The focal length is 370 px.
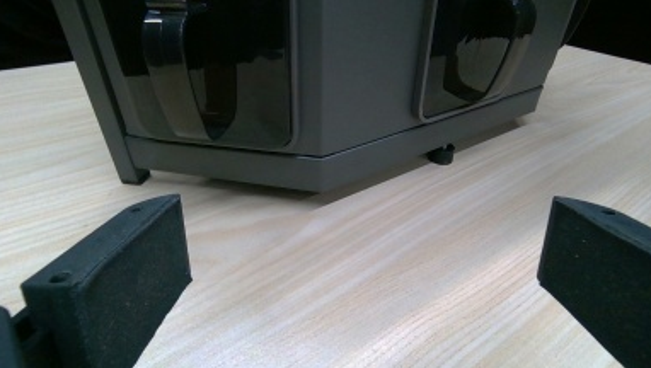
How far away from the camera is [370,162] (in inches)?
9.72

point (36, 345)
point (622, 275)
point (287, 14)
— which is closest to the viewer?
point (36, 345)

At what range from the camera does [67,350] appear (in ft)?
0.189

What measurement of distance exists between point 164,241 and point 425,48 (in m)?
0.199

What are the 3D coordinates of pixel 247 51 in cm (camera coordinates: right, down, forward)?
(-4.0, -6.9, 19.4)

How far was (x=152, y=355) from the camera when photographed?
0.489 ft

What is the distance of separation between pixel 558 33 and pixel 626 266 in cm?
29.9

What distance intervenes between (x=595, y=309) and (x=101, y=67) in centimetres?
25.2

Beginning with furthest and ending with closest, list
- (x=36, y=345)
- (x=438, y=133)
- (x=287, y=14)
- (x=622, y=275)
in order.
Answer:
(x=438, y=133)
(x=287, y=14)
(x=622, y=275)
(x=36, y=345)

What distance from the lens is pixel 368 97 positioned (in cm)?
22.1

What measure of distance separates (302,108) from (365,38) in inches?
1.98

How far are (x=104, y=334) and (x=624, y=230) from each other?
0.102 m

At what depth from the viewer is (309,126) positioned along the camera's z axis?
210mm

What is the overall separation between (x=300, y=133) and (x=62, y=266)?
16.3 cm

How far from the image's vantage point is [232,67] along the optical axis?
20.0 cm

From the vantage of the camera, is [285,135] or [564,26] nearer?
[285,135]

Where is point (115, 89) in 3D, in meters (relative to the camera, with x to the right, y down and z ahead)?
(-0.126, -0.057, 0.223)

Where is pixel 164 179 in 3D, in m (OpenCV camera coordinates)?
(-0.115, -0.003, 0.266)

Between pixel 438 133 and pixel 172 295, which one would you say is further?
pixel 438 133

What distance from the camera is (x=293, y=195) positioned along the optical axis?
0.832ft

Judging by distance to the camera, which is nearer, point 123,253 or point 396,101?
point 123,253

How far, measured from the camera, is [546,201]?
0.834 ft

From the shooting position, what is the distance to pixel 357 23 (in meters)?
0.192
